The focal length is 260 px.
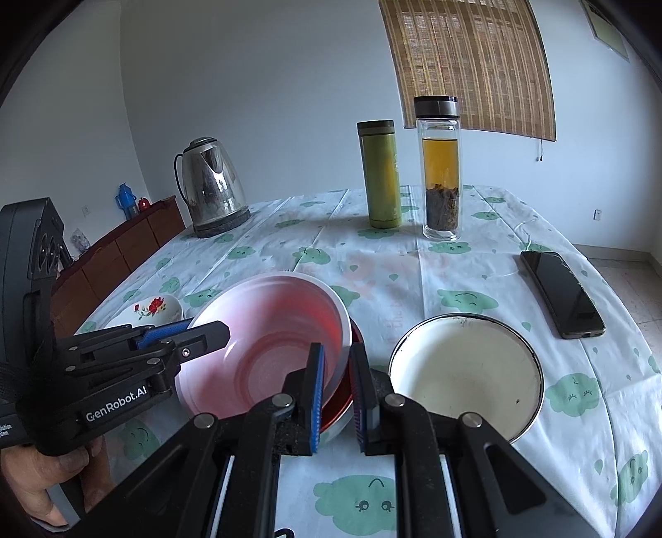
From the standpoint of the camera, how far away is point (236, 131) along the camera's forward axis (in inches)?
63.48

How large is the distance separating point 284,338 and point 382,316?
11.2 centimetres

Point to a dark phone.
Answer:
[560,294]

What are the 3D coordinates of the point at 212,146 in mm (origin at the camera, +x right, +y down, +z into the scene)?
(-291, -334, 496)

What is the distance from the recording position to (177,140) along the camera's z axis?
1.711 m

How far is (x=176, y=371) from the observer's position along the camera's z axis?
0.110 m

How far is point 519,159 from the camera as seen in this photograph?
4.173 feet

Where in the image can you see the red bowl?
(345, 407)

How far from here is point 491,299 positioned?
24.4 centimetres

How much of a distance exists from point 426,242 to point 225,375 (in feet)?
1.076

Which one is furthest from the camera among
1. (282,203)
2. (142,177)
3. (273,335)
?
(142,177)

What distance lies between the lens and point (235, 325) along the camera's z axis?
180 millimetres

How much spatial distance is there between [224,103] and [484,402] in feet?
7.269

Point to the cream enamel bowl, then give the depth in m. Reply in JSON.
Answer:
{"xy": [465, 368], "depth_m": 0.172}

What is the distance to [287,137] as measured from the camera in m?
1.589

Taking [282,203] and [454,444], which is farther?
[282,203]

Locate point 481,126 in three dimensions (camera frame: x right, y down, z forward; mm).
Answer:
(1002, -1069, 1254)

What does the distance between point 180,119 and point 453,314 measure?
8.215ft

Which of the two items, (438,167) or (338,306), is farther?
(438,167)

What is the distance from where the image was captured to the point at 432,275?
0.295m
